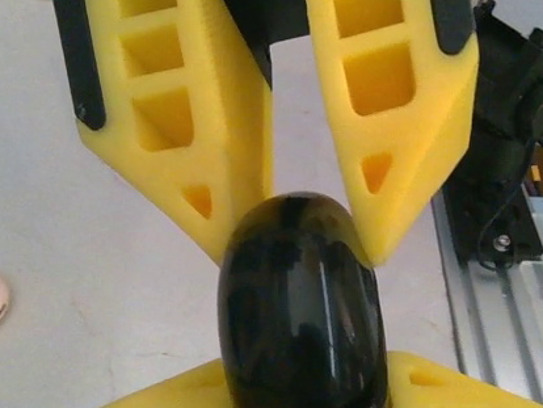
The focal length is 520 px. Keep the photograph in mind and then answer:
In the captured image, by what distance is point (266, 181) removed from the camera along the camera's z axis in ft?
0.364

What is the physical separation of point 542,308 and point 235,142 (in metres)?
0.353

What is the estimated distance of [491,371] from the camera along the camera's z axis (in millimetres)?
333

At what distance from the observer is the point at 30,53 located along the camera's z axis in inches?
22.35

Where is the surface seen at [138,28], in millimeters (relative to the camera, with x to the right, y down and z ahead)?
(-22, -30, 88)

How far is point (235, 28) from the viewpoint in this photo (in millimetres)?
109

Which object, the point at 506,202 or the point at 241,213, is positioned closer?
the point at 241,213

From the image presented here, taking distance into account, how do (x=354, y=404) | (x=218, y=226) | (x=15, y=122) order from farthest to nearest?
(x=15, y=122) → (x=218, y=226) → (x=354, y=404)

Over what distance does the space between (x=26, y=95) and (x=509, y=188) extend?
18.04 inches

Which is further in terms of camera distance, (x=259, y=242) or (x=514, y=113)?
(x=514, y=113)

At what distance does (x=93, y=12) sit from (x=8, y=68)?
528mm

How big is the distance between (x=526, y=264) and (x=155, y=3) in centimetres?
37.9

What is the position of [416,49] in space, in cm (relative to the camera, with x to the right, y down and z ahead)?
(2.2, -2.4, 7.7)

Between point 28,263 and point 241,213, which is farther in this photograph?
point 28,263

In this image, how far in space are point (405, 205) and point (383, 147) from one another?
0.034 ft

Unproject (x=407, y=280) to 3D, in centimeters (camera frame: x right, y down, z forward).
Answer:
(10.2, 5.7, 38.2)

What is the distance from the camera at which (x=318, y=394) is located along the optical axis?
0.193ft

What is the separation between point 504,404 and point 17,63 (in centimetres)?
59.6

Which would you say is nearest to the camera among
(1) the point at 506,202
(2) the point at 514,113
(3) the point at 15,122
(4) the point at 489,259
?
(2) the point at 514,113

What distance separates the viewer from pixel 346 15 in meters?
0.083

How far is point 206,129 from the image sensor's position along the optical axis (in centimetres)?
8.6

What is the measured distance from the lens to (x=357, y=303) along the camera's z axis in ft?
0.212

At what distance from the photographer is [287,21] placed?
0.138 m
